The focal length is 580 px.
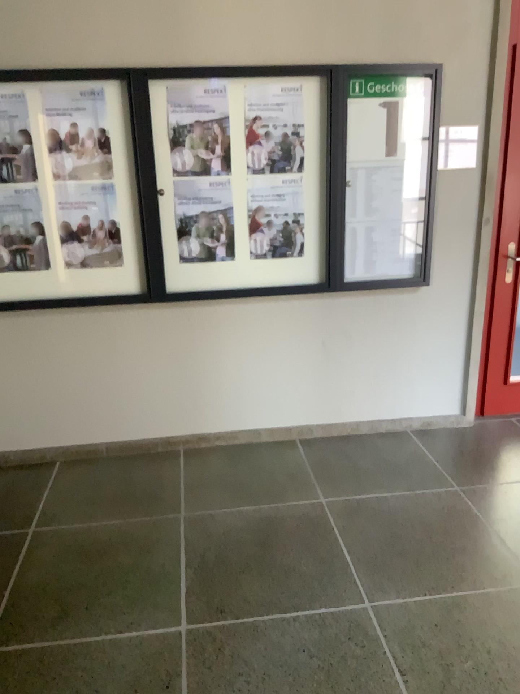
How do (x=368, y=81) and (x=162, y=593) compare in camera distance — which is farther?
(x=368, y=81)

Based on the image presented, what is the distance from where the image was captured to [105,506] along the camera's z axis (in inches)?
109

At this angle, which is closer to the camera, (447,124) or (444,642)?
(444,642)

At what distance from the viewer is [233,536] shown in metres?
2.53

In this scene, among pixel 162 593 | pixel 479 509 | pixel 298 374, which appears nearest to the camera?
pixel 162 593

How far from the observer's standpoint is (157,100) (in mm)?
2775

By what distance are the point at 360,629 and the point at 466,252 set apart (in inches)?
82.3

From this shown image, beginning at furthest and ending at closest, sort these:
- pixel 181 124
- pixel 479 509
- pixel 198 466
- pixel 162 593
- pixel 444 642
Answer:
pixel 198 466, pixel 181 124, pixel 479 509, pixel 162 593, pixel 444 642

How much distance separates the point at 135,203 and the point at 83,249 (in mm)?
362

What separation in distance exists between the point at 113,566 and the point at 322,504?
3.22 feet

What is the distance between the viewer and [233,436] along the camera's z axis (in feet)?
11.1

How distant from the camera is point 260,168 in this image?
2.97 metres

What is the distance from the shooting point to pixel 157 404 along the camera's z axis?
329cm

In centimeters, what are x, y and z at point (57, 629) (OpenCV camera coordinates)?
(-71, 102, 205)

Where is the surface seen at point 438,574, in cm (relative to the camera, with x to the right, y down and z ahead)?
(70, 92, 228)

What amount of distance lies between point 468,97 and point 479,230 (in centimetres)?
69

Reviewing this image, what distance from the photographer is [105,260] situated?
3.01m

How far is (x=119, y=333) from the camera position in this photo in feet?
10.3

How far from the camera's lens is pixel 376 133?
300cm

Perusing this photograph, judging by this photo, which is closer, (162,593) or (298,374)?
(162,593)

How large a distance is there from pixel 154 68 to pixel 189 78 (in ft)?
0.56

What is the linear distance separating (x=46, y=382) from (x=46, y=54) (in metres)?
1.63

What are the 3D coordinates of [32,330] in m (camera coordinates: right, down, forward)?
(-1.20, -0.05, 3.07)
